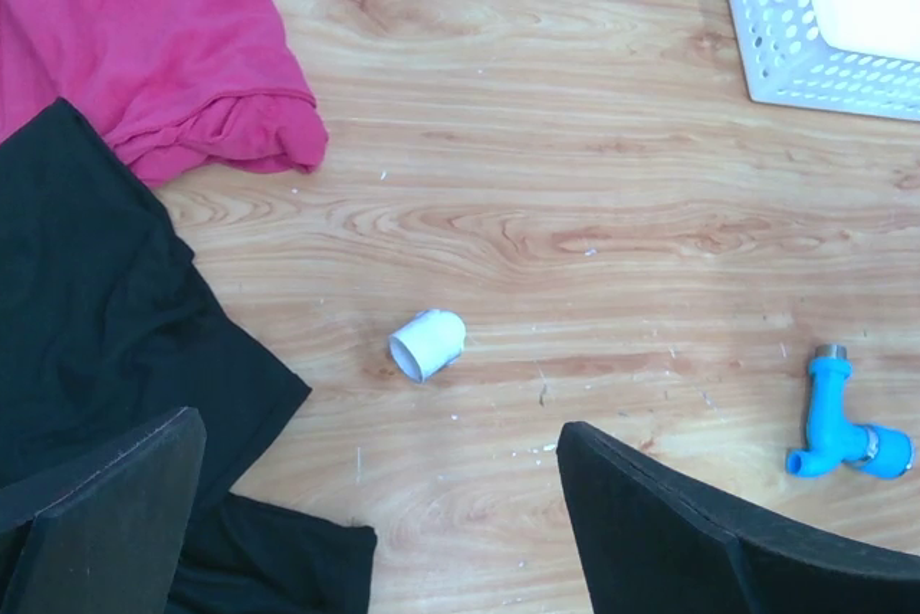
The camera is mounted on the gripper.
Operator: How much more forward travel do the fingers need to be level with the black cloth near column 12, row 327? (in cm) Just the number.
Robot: 13.7
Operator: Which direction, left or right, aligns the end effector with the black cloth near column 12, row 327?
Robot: left
